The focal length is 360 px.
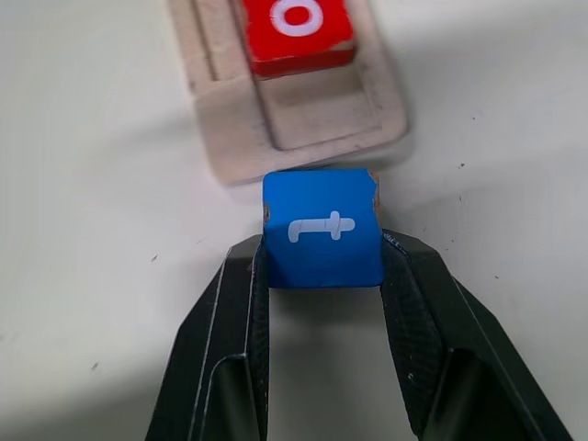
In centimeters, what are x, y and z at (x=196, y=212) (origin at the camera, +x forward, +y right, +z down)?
(11.1, -2.8, -0.2)

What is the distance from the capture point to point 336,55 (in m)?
0.111

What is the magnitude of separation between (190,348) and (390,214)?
71mm

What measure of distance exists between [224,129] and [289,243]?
4.5cm

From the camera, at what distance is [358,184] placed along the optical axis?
94mm

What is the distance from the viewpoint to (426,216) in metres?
0.110

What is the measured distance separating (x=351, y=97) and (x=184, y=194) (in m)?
0.060

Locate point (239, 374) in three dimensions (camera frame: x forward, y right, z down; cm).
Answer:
(6.0, -0.8, 2.6)

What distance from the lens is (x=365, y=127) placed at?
0.112 metres

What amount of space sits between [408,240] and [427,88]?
0.193 feet

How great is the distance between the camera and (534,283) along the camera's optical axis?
4.24 inches

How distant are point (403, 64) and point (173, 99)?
2.98 inches

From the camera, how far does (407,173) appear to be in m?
0.111

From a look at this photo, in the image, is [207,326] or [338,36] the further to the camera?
[338,36]

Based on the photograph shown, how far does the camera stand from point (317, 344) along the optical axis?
0.099m

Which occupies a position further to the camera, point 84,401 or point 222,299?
point 84,401

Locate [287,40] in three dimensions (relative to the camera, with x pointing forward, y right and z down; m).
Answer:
(0.108, 0.000, -0.054)

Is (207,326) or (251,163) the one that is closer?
(207,326)

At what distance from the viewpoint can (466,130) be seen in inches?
4.54

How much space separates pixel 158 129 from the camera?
0.115m

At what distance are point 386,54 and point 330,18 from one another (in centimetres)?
2.2
